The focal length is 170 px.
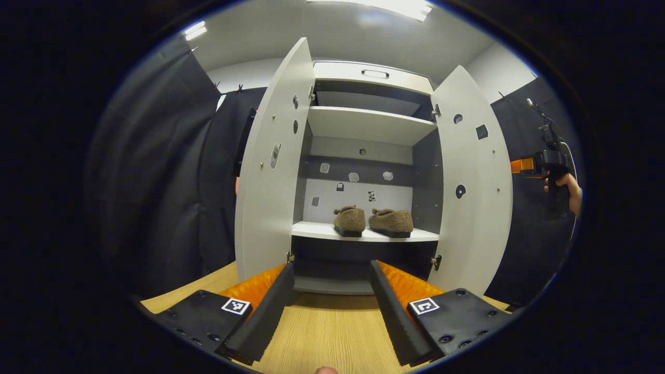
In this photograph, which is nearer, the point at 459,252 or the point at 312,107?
the point at 459,252

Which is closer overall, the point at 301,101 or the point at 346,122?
the point at 301,101

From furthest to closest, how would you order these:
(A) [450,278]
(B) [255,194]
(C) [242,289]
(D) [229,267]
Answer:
(D) [229,267] > (A) [450,278] > (B) [255,194] > (C) [242,289]

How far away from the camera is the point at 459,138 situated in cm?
38.3

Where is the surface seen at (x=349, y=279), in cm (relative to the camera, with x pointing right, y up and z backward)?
(6.7, -39.2, -55.9)

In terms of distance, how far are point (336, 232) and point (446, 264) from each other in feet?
1.244

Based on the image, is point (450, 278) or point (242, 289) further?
point (450, 278)

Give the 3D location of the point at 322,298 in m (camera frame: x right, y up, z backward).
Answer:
(-0.043, -0.544, -0.591)

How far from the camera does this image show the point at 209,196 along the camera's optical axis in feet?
2.706

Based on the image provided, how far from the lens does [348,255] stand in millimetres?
724

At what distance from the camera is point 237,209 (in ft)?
0.708

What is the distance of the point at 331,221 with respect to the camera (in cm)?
76.3

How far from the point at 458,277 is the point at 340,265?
52.0 centimetres

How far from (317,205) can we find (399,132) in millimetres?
526

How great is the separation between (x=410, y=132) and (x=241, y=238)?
706 millimetres

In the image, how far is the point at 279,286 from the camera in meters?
0.105

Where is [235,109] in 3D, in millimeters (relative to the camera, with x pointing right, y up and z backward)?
(-704, 665, -922)

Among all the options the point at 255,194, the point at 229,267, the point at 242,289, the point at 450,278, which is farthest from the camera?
the point at 229,267

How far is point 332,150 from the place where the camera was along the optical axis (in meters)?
0.772

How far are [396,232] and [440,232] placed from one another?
18.6 cm

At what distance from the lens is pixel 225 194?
91.1cm

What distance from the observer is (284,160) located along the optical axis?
0.374 m

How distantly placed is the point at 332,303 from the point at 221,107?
1.514 metres
